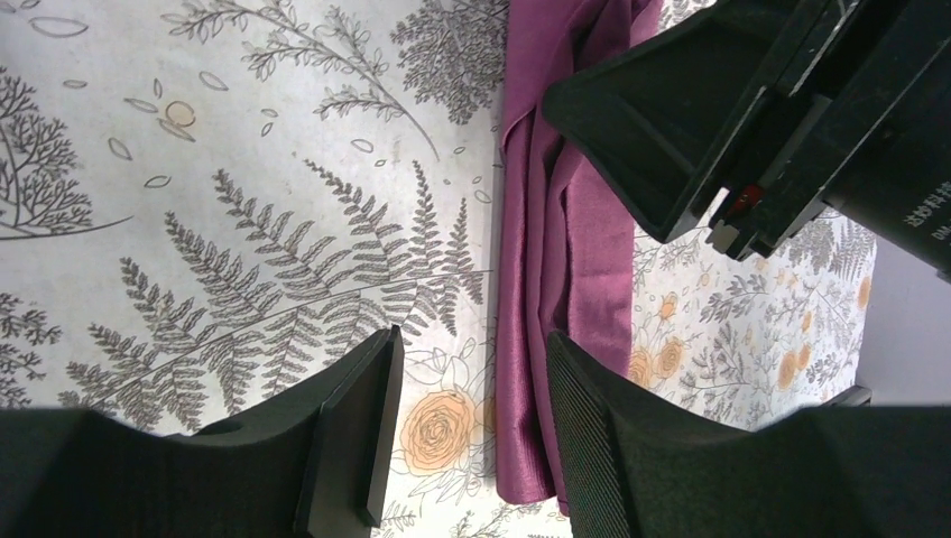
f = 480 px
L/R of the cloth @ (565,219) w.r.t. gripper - right
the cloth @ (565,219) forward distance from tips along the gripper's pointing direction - 8.0 cm
